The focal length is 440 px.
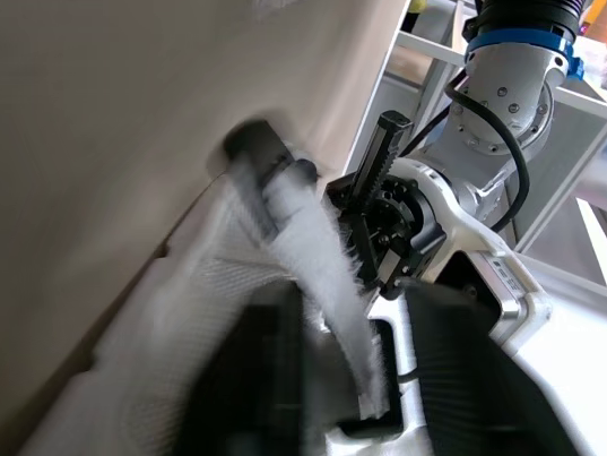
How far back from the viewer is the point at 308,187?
0.106m

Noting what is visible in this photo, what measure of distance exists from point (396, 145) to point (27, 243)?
15.6cm

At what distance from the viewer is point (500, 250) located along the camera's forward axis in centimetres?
20.3

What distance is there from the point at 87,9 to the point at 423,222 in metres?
0.174

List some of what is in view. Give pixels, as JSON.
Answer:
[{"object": "strap", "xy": [328, 274]}]

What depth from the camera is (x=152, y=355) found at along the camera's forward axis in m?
0.090

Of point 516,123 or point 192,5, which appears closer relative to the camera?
point 192,5

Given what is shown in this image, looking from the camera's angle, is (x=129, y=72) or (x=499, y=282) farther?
(x=499, y=282)

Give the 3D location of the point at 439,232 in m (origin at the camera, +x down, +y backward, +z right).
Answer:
(0.002, -0.210, 0.064)

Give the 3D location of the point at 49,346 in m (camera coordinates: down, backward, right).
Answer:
(0.023, -0.085, -0.050)

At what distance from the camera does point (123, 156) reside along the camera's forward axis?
3.19 inches

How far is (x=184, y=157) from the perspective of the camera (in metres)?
0.106

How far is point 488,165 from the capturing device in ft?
0.828

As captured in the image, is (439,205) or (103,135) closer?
(103,135)

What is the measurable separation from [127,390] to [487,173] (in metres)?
0.227

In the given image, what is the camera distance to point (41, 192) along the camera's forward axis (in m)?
0.064

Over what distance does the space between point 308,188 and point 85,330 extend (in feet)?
0.195

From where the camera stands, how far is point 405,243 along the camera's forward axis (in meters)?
0.204
